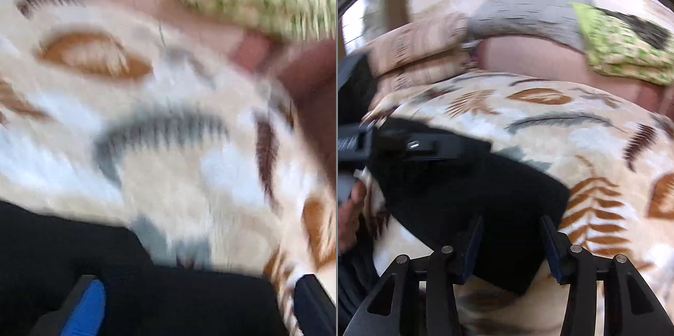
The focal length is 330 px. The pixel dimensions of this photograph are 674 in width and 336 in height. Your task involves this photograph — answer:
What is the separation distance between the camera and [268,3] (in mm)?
437

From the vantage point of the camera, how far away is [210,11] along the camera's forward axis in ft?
1.52

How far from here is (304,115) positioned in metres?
0.77

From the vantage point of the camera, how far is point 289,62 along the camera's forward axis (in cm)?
61.2

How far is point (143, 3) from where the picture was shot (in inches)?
18.52

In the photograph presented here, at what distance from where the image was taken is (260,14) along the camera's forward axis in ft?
1.47

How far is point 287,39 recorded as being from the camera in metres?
0.52

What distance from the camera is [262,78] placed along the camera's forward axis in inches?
24.50
